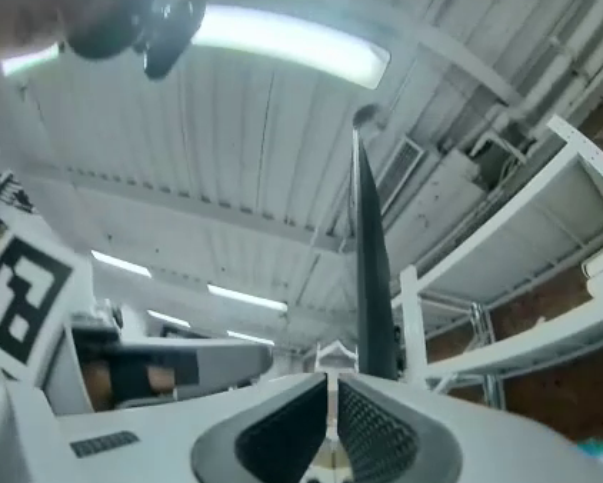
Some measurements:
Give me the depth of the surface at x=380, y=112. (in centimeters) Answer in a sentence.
The distance between the lens and the surface at x=380, y=112 is 96.9 centimeters.
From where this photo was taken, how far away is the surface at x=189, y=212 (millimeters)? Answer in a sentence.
In this image, the depth of the surface at x=189, y=212 is roughly 2170 millimeters.
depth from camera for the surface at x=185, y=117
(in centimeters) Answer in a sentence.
Relative to the camera, the surface at x=185, y=117 sits at a depth of 160.9 centimeters.
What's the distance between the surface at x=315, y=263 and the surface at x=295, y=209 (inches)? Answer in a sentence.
Between the surface at x=315, y=263 and the surface at x=295, y=209, the distance is 36.3 inches.
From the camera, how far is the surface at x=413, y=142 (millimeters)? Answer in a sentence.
In this image, the depth of the surface at x=413, y=142 is roughly 1176 millimeters.
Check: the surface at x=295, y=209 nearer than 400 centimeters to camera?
Yes.
